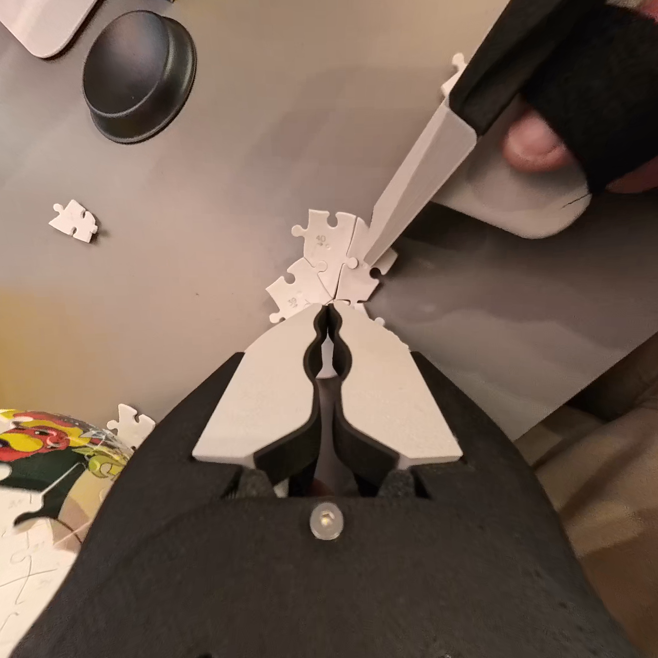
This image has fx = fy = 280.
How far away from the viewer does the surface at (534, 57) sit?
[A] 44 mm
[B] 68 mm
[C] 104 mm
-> [B]
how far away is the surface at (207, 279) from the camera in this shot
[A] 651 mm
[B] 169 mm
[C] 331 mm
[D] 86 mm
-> [B]
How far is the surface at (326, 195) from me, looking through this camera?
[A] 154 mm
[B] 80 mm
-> [A]
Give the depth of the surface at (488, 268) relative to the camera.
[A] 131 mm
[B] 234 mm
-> [A]
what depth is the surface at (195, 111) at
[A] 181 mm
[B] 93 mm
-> [A]
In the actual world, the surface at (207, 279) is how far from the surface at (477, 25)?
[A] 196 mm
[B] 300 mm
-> [A]
